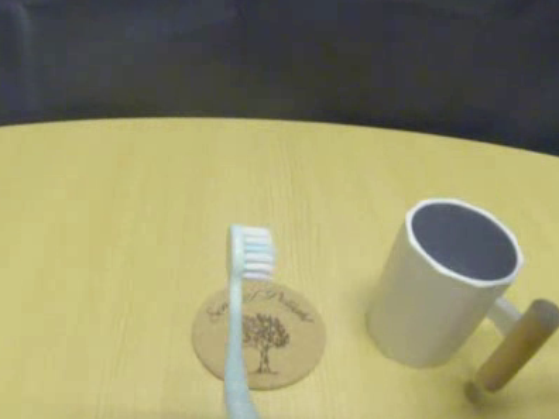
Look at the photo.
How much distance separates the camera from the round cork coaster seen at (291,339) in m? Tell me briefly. Approximately 0.323 m.
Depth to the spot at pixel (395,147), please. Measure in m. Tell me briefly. Looks like 0.614 m.
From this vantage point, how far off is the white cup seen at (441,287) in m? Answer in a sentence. The white cup seen at (441,287) sits about 0.266 m away.
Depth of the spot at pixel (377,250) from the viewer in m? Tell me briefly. Looks like 0.428 m.
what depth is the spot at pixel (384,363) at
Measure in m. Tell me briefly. 0.315 m, roughly.
